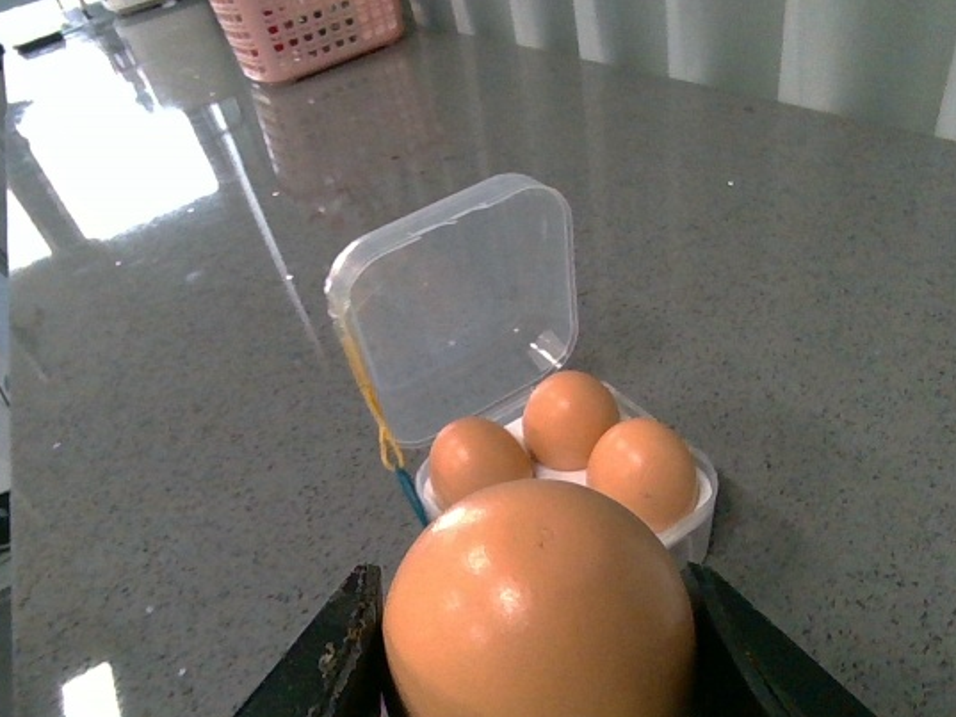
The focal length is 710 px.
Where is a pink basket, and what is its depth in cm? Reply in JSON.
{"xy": [305, 31], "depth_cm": 98.7}
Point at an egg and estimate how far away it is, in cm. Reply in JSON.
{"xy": [536, 653], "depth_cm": 7.9}
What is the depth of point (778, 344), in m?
0.368
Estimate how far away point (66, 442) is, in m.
0.454
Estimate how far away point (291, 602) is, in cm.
31.3
